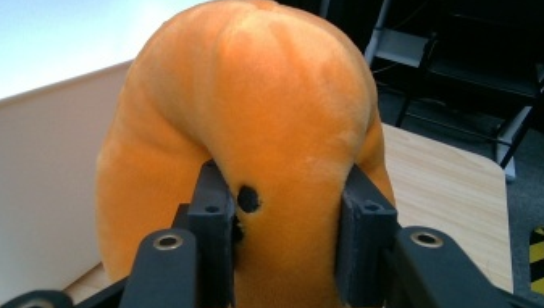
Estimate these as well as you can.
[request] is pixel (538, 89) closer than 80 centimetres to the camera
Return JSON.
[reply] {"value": false}
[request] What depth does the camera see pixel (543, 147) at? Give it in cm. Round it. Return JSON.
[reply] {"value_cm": 179}
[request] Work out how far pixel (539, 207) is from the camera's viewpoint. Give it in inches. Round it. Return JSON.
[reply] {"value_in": 56}
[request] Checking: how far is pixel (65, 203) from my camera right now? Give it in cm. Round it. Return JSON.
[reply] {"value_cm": 18}
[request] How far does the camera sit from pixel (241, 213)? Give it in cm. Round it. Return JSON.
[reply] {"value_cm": 8}
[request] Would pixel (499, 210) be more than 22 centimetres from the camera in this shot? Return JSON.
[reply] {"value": true}
